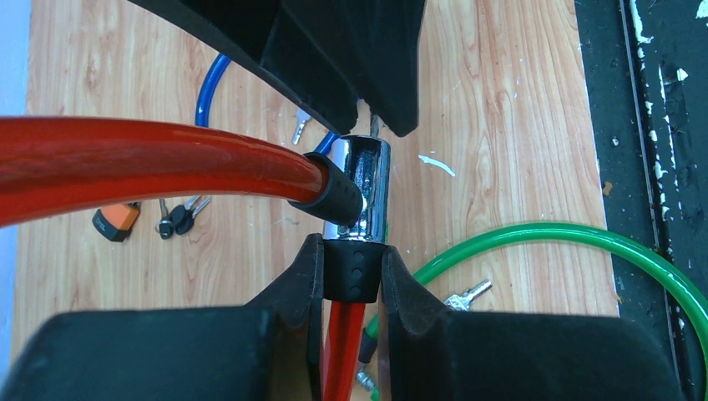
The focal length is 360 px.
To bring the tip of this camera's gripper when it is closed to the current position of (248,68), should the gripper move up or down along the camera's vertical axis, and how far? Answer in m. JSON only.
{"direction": "up", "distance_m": 0.058}

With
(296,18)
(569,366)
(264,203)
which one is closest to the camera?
(569,366)

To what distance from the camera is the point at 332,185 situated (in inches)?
3.97

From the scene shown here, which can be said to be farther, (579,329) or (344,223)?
(344,223)

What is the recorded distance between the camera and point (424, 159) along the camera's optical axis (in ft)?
0.96

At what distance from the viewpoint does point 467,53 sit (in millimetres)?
287

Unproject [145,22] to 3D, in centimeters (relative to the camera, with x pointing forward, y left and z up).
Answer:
(44.2, 26.6, 22.5)

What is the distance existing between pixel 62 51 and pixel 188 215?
0.36 m

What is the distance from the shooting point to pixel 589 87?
0.26 meters

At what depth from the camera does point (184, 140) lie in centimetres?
5.8

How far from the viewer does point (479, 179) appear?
275mm

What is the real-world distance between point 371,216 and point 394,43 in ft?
0.18

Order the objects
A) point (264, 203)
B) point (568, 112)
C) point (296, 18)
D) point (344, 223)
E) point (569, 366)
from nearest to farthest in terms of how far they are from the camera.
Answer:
point (569, 366) < point (296, 18) < point (344, 223) < point (568, 112) < point (264, 203)

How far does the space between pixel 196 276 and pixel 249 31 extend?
1.092ft

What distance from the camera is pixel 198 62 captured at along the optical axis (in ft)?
1.31

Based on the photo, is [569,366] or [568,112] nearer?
[569,366]

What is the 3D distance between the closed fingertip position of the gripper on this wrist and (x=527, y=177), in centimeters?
17.1

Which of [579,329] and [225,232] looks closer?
[579,329]

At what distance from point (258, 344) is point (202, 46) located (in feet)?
1.45

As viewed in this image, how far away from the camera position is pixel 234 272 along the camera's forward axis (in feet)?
1.16

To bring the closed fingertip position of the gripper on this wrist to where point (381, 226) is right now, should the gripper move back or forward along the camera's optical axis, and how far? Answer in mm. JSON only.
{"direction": "back", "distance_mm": 21}

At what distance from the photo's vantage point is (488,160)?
27.4 cm

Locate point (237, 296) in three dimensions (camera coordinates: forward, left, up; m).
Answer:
(0.351, 0.120, -0.090)

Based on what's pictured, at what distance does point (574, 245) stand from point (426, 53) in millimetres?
188

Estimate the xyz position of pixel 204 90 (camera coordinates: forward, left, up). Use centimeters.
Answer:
(38.2, 16.6, 12.1)

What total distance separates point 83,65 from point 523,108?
21.78 inches

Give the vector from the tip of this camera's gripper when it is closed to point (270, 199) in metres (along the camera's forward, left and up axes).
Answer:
(0.197, 0.085, 0.023)
